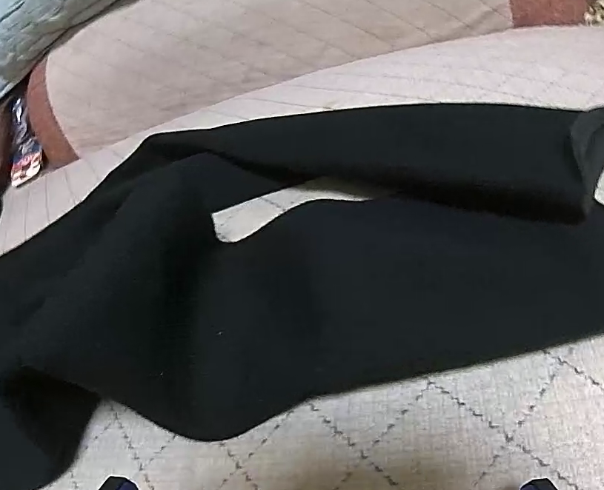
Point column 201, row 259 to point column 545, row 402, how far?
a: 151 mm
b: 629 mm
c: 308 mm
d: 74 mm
a: 151 mm
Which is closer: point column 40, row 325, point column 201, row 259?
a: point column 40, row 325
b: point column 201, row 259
a: point column 40, row 325
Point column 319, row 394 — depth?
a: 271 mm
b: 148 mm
b: 148 mm
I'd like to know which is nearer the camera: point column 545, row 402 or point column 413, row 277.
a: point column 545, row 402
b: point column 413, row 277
a: point column 545, row 402
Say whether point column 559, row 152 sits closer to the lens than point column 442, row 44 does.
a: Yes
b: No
a: Yes
